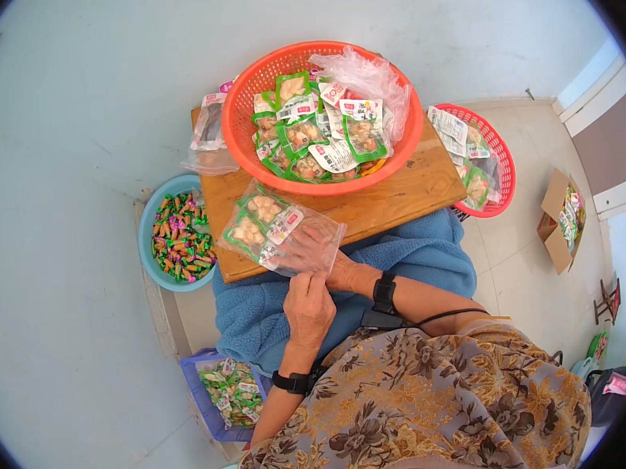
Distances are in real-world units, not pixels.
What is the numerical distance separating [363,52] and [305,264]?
18.91 inches

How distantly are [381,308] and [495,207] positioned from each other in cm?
53.9

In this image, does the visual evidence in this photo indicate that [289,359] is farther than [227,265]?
No

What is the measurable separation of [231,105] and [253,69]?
0.345 ft

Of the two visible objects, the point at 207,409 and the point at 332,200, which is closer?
the point at 332,200

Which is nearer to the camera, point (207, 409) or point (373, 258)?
point (373, 258)

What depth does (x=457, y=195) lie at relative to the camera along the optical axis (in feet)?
1.632

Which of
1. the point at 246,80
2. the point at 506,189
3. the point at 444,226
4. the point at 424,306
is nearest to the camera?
the point at 424,306

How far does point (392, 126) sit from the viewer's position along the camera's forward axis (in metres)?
0.417

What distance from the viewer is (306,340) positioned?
365 millimetres

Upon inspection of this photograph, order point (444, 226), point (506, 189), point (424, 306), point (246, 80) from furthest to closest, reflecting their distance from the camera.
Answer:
point (506, 189) → point (444, 226) → point (246, 80) → point (424, 306)

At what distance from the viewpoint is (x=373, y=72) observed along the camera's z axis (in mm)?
419

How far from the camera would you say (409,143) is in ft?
1.226

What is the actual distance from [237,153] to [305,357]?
363 millimetres

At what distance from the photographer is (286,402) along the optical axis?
0.321m

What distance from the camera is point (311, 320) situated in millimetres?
353

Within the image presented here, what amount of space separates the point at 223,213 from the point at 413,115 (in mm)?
451

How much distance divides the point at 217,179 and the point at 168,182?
597 millimetres

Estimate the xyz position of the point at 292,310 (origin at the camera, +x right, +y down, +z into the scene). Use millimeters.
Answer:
(-31, 120, 366)

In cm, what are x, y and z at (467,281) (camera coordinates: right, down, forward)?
(33.3, 10.3, 43.2)

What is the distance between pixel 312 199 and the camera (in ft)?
1.644

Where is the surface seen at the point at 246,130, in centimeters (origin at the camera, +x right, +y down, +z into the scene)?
(-14.2, -22.7, 47.6)

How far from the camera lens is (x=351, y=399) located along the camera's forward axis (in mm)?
255
